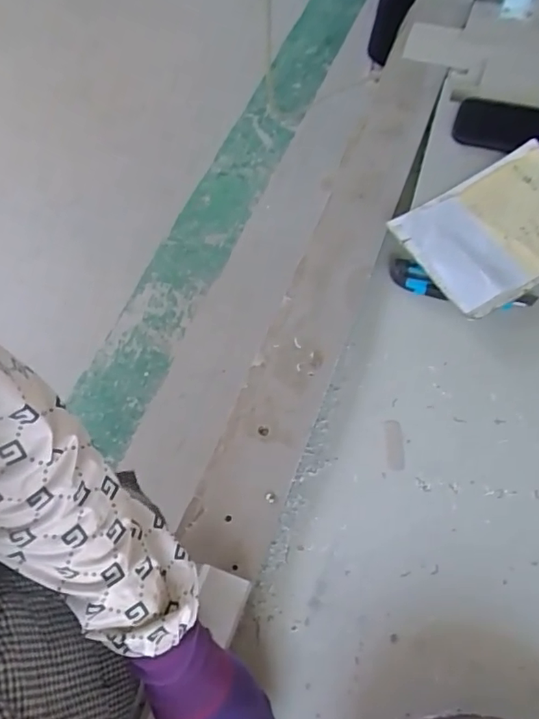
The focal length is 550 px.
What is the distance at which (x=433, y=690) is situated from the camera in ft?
1.487

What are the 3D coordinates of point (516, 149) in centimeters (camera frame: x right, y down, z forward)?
(29.2, -24.8, 65.4)

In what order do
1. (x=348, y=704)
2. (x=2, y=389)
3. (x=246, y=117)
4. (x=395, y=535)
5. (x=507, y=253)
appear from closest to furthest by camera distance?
1. (x=2, y=389)
2. (x=348, y=704)
3. (x=395, y=535)
4. (x=507, y=253)
5. (x=246, y=117)

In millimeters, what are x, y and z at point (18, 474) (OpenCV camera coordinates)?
(-135, 62, 293)

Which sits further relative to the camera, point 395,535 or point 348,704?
point 395,535

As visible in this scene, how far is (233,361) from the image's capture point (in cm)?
146.8

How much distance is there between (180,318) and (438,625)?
1200 mm

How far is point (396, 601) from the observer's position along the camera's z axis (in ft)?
1.603

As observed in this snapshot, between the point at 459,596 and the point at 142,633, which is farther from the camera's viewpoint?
the point at 459,596

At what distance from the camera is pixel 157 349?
58.20 inches

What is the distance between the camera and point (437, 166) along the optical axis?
680 millimetres

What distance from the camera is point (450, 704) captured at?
449 millimetres

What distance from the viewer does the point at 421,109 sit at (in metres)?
0.722

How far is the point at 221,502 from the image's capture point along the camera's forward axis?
0.522 meters

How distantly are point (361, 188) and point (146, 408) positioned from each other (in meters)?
0.913

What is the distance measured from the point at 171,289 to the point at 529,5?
1.066 meters

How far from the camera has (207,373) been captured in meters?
1.462

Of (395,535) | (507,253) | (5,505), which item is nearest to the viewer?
(5,505)

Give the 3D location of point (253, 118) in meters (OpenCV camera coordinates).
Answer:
(-0.051, -0.781, 1.814)

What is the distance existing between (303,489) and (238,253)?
114.1 centimetres

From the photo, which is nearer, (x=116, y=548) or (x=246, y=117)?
(x=116, y=548)

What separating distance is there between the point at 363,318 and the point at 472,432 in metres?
0.172

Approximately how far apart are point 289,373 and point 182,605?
0.294 meters
